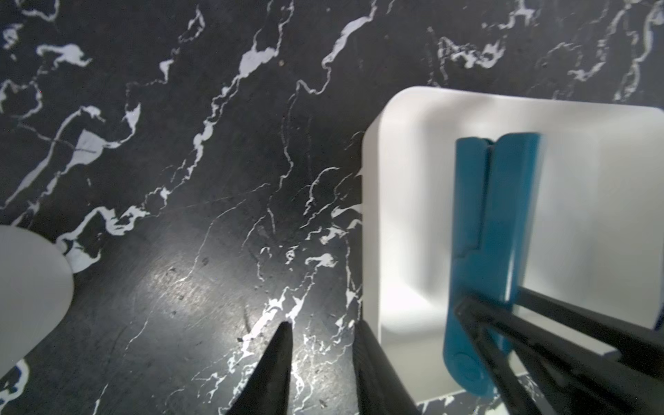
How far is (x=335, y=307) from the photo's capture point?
7.02 inches

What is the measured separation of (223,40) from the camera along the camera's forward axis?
149 millimetres

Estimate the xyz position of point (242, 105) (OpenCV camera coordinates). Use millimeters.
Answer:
(-55, -61, 155)

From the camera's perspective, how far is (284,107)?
0.161m

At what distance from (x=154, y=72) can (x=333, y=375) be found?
9.17 inches

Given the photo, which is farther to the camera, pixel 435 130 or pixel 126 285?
pixel 435 130

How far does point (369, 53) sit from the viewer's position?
172mm

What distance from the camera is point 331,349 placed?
180mm

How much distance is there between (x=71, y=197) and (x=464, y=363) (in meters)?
0.243

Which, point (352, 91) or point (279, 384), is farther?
point (352, 91)

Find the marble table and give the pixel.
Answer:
(179, 180)

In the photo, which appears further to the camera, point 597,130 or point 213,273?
point 597,130

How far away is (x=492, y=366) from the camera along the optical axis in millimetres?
107

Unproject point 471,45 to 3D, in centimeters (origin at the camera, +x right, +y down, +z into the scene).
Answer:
(12.2, -12.2, 19.2)

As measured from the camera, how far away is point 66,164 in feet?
0.441

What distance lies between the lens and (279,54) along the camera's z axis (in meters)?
0.158

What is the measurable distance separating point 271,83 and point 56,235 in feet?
0.507

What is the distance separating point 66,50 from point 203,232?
0.122 metres
